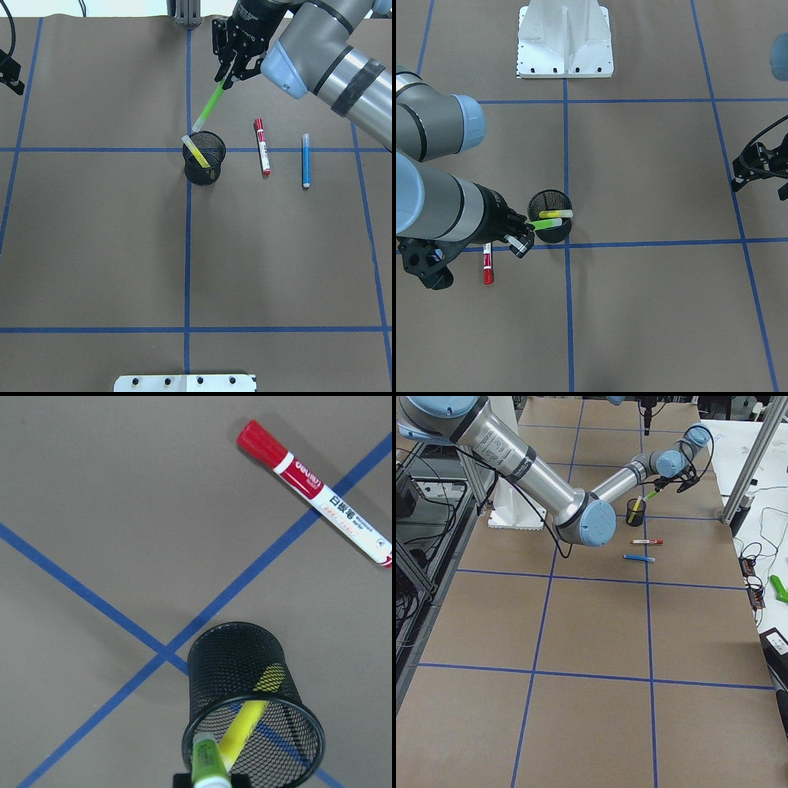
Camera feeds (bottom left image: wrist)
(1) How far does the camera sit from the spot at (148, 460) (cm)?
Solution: 25.4 centimeters
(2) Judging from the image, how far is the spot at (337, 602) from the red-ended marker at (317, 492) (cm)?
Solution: 9.3 centimeters
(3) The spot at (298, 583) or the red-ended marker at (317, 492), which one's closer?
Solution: the red-ended marker at (317, 492)
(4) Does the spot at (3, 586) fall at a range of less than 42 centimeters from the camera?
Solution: yes
